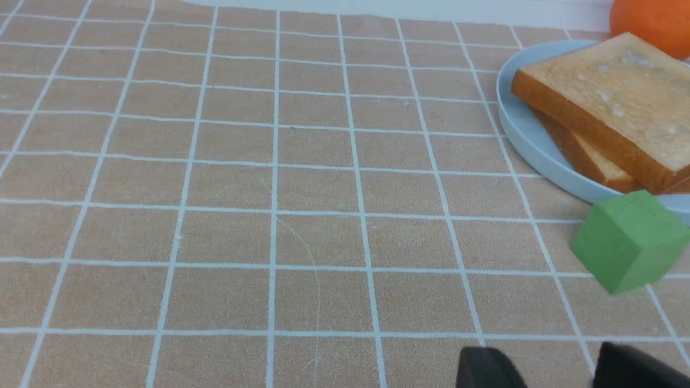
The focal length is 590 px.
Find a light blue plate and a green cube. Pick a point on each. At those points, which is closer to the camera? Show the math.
Light blue plate: at (520, 133), depth ≈ 35.1 cm
Green cube: at (631, 241), depth ≈ 27.7 cm
Compare the depths: 27.7 < 35.1
Closer to the camera: green cube
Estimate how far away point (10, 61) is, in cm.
38.0
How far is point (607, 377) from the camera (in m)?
0.11
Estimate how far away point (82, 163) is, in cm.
32.0
